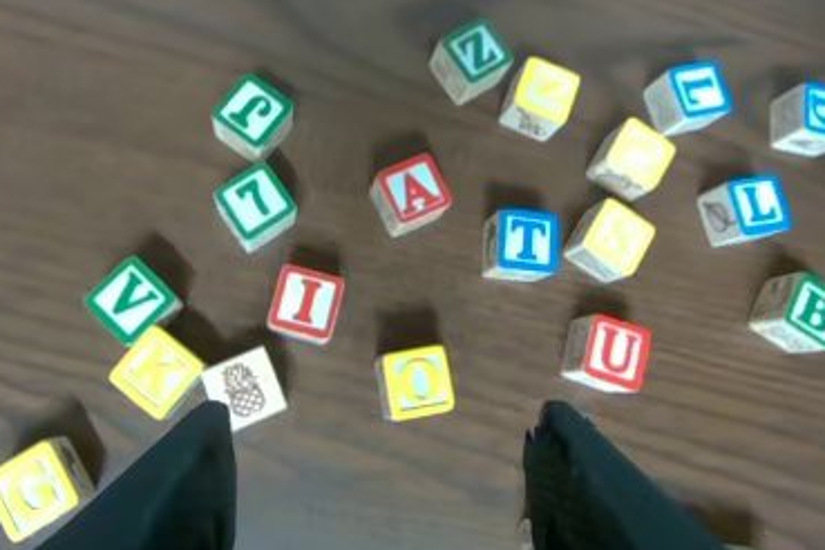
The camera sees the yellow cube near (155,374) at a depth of 32cm.
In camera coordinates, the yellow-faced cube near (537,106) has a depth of 38cm.
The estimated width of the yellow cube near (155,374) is 3cm.
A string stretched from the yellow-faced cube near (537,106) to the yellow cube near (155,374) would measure 23cm.
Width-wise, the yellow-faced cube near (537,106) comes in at 3cm.
